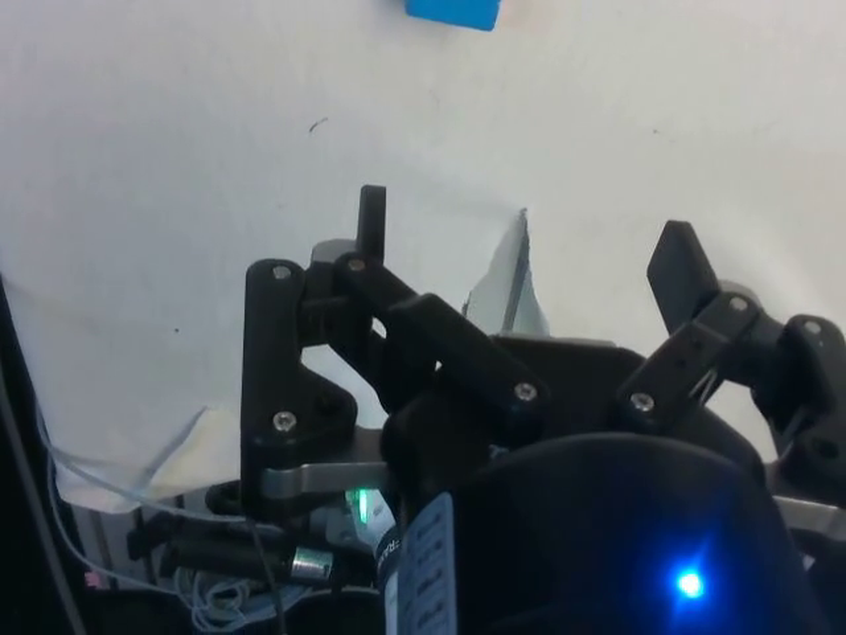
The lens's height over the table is 0.486 m.
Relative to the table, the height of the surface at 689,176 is 0.000 m.
